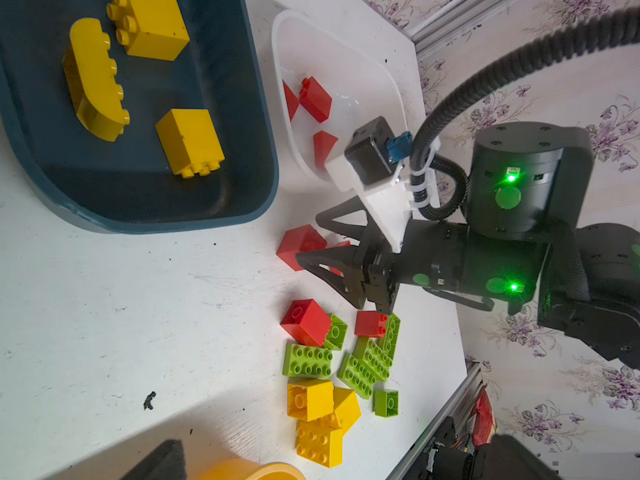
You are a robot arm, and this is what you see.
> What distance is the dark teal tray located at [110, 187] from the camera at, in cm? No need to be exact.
I'd say 23 cm.
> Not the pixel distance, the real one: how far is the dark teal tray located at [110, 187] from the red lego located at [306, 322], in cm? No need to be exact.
Approximately 19 cm.
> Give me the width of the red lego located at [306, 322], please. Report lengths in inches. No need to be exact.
Close to 2 in.
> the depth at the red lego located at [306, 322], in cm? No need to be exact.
The camera is 32 cm from the red lego located at [306, 322].
